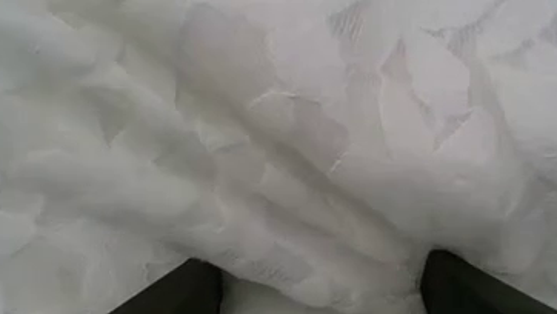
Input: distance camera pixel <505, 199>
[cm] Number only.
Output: 9.2
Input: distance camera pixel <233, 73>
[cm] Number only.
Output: 9.2
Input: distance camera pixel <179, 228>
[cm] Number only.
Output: 9.4
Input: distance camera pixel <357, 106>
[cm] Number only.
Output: 9.3
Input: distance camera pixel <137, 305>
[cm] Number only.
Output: 7.6
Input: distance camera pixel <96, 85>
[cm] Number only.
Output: 9.3
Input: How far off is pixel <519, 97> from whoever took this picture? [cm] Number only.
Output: 9.3
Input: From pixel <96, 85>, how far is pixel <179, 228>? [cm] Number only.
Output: 3.0
